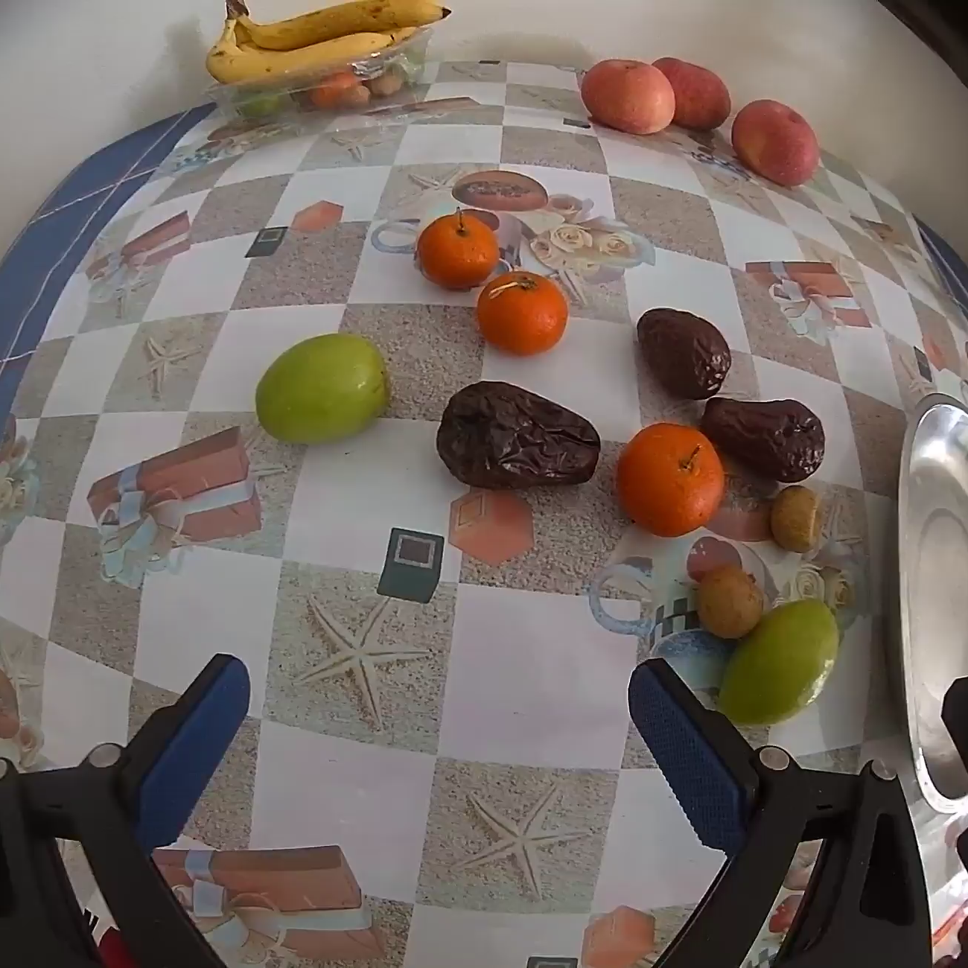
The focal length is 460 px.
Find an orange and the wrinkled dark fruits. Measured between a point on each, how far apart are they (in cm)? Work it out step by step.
Orange: pixel (671, 479), depth ~ 13.2 cm
Wrinkled dark fruits: pixel (517, 436), depth ~ 14.2 cm
Gap in the image plane ~ 5.1 cm
Depth gap = 14.2 - 13.2 = 1.0 cm
Straight-line distance = sqrt(gap in the image plane**2 + depth gap**2) = sqrt(5.1**2 + 1.0**2) = 5.2 cm
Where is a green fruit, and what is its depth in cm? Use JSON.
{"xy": [779, 662], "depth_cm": 11.5}
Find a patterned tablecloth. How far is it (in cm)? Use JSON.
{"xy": [346, 753], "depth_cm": 14.7}
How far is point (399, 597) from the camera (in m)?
0.159
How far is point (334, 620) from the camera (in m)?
0.159
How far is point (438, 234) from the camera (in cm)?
17.0
